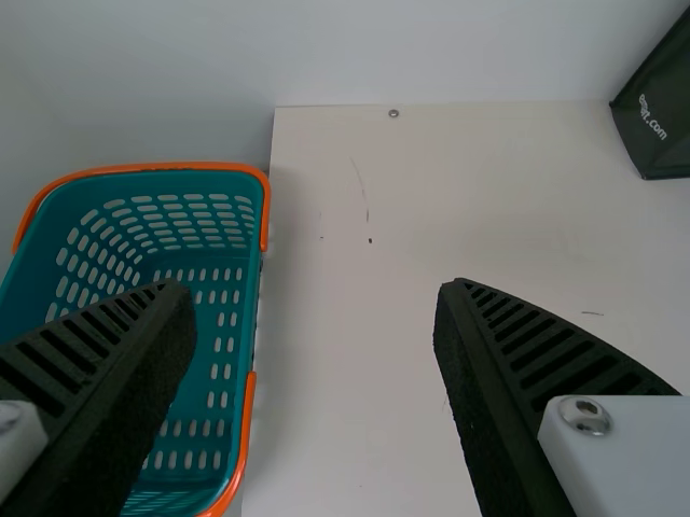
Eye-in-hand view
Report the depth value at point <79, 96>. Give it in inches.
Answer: 23.0 in
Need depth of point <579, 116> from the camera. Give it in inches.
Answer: 22.9 in
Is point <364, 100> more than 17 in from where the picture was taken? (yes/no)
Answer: yes
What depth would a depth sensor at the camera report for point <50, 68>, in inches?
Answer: 21.4 in
